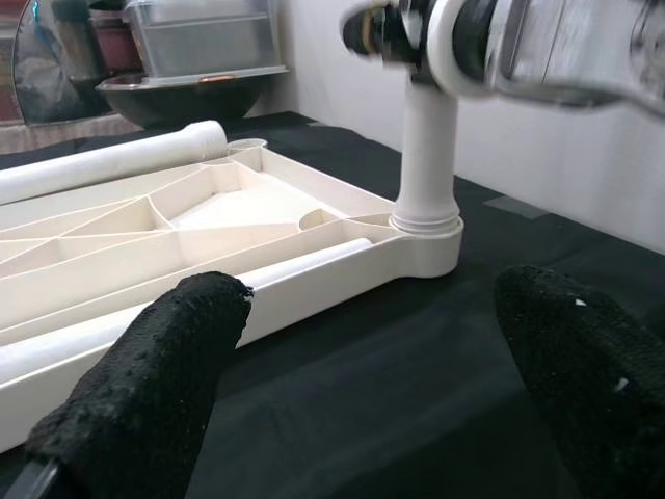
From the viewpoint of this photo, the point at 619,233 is 14.2 inches away.
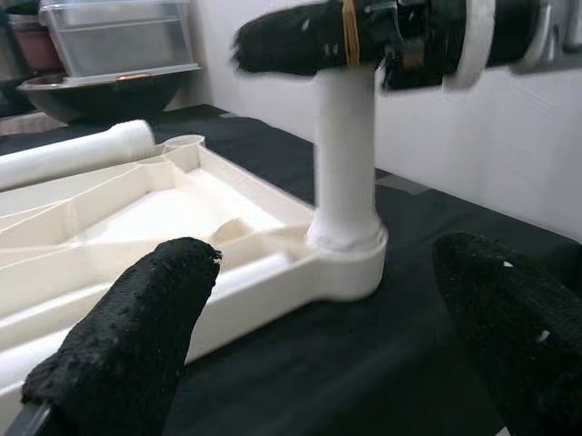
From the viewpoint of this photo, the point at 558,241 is 12.3 inches away.
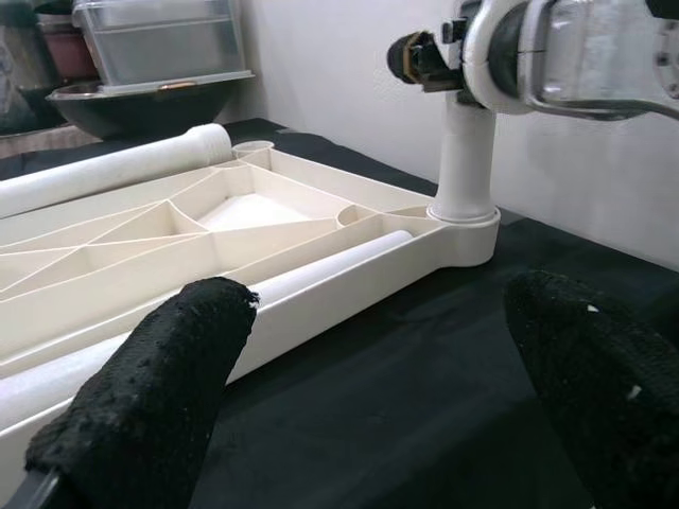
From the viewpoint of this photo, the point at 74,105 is 31.5 inches away.
